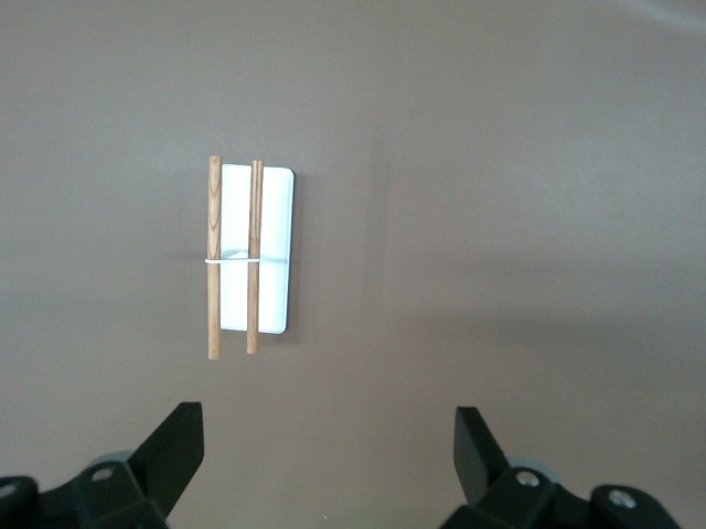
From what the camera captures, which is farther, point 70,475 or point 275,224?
point 70,475

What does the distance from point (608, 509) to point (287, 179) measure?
56.0cm

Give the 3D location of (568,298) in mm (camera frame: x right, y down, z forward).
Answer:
(307, 42, 616)

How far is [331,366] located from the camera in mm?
644

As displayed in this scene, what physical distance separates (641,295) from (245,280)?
1.882 ft

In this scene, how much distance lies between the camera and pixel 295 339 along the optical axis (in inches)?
25.21

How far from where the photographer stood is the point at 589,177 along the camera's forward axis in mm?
591

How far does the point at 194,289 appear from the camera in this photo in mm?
635

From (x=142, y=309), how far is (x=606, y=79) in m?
0.73

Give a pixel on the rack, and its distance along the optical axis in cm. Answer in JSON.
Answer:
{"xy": [256, 287], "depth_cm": 53.0}

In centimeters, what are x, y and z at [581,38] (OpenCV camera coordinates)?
(30.2, -31.0, 56.7)

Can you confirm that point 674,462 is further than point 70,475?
No

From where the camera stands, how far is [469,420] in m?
0.14

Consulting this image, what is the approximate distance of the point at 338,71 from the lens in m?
0.58

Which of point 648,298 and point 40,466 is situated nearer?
point 648,298

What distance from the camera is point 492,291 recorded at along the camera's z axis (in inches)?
24.36

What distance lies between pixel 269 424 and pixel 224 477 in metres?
0.12

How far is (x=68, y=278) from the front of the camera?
639 mm
